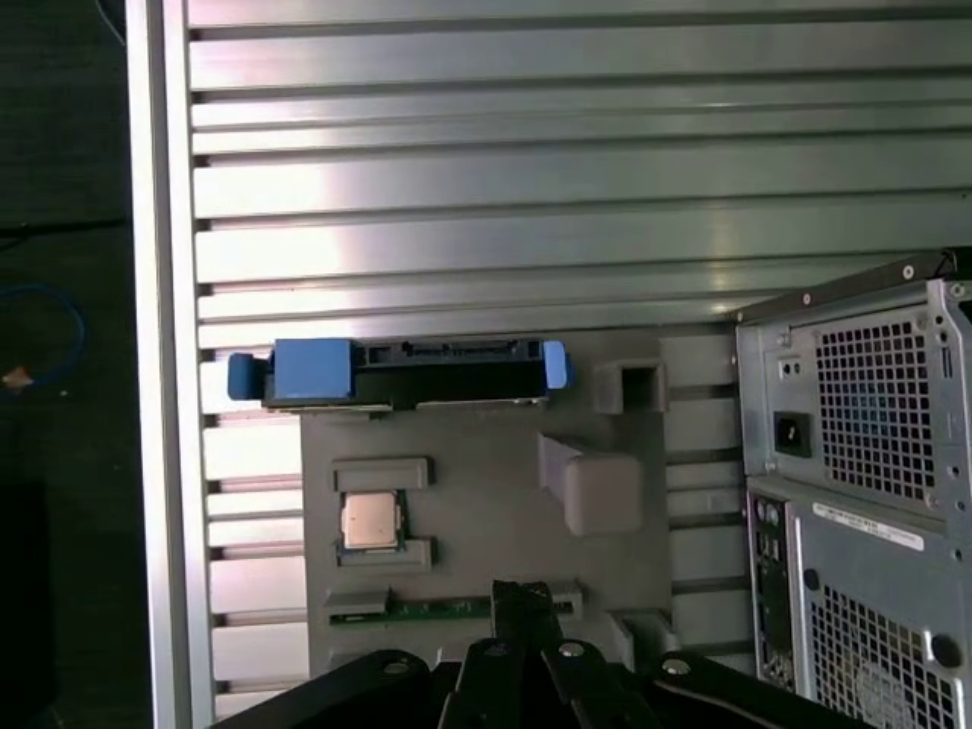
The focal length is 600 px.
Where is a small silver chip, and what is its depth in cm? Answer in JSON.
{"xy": [369, 517], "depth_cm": 34.6}
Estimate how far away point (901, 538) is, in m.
0.233
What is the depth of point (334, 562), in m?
0.341
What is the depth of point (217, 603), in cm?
35.6
